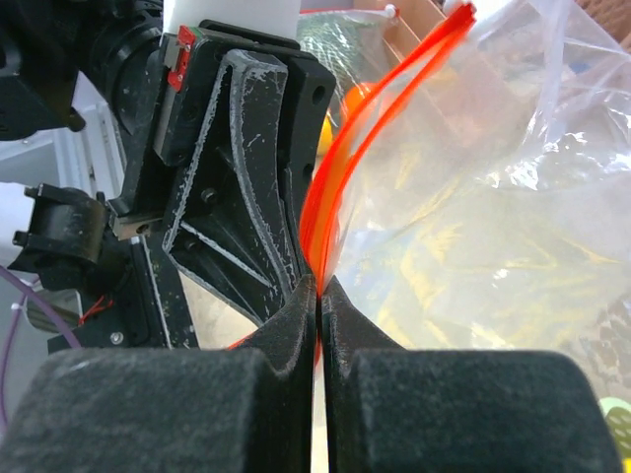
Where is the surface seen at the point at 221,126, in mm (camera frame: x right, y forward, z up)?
(-38, 145, 43)

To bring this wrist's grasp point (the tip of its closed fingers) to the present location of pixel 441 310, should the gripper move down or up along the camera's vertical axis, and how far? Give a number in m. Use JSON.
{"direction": "down", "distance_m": 0.063}

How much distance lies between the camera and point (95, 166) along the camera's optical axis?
554mm

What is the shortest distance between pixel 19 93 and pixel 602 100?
658 mm

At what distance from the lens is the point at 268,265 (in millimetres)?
164

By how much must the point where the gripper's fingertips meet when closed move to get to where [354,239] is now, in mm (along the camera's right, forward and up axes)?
(41, 334, 18)

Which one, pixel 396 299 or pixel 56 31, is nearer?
pixel 56 31

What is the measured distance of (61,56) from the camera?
0.195 m

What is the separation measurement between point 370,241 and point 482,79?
11.19 inches

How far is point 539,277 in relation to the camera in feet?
1.466

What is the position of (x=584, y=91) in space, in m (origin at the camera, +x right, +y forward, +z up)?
(0.366, 0.534, 0.210)

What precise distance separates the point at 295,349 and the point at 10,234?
0.361 meters

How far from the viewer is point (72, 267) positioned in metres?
0.365

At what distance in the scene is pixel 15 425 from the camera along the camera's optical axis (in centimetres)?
3.1

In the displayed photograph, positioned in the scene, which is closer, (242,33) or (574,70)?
(242,33)

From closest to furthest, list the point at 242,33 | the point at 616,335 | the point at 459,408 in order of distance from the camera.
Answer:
the point at 459,408, the point at 242,33, the point at 616,335

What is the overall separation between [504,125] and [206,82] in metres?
0.499

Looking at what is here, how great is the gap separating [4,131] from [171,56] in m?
0.133

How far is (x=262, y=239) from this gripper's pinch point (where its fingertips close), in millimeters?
28

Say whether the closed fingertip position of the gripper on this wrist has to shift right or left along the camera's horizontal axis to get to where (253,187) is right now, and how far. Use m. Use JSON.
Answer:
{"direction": "left", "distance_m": 0.025}

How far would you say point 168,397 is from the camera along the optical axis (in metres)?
0.032

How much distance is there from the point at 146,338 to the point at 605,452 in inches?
18.77

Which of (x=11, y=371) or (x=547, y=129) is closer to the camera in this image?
(x=11, y=371)

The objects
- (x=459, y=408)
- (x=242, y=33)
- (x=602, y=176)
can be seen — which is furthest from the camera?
(x=602, y=176)

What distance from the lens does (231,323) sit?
1.475 ft

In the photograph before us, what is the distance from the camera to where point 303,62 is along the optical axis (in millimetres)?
152

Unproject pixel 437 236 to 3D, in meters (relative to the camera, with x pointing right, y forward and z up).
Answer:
(0.142, 0.478, 0.006)
